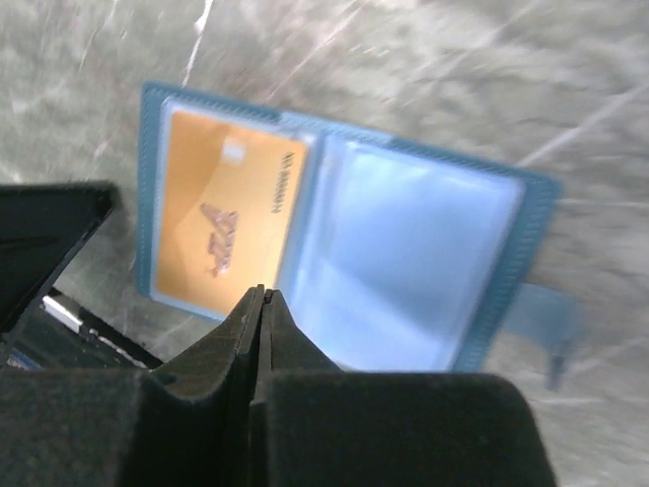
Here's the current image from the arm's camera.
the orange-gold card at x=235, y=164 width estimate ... 5.5 centimeters
